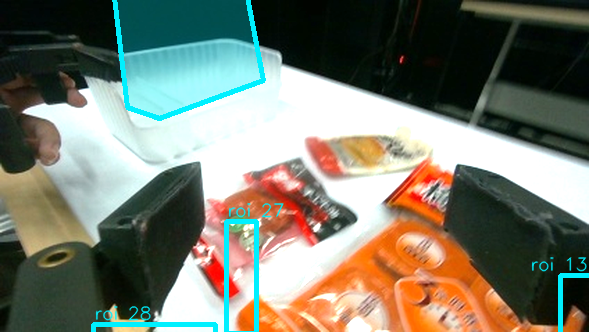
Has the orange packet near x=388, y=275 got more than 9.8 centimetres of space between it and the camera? yep
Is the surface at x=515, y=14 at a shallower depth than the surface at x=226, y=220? nope
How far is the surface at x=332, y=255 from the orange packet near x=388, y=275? approximately 5.3 centimetres
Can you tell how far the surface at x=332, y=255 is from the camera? approximately 25.7 centimetres
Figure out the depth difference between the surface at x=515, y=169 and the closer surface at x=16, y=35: approximately 15.0 centimetres
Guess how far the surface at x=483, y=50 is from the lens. approximately 169.5 centimetres
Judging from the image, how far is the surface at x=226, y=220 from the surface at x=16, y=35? approximately 22.1 centimetres
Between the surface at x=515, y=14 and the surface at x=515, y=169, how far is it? approximately 93.4 centimetres
